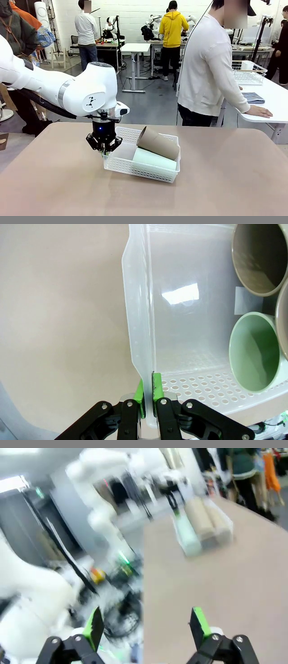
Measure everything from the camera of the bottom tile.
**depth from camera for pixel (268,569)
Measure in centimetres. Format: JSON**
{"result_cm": 37.2}

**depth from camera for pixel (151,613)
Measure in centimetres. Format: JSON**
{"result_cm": 46.1}

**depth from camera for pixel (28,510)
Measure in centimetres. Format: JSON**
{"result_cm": 292.0}

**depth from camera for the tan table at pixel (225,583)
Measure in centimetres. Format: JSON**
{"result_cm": 42.3}

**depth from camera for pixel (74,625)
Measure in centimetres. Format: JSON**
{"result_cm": 79.1}

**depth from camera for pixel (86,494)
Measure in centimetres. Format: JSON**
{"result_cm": 89.8}

